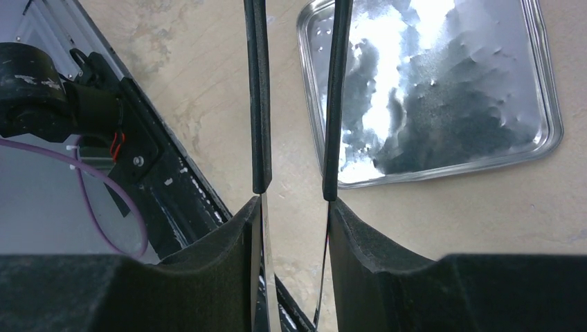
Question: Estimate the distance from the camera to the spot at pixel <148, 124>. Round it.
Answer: 0.39m

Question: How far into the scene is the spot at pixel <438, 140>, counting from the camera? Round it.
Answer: 0.25m

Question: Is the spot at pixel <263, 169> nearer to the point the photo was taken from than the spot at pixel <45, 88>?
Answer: yes

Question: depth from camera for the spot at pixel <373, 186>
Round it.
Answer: 0.28m

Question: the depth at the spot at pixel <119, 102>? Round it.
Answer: 0.39m

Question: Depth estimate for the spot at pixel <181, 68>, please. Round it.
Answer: 0.37m

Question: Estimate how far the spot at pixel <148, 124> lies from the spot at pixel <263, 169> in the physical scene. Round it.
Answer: 0.32m

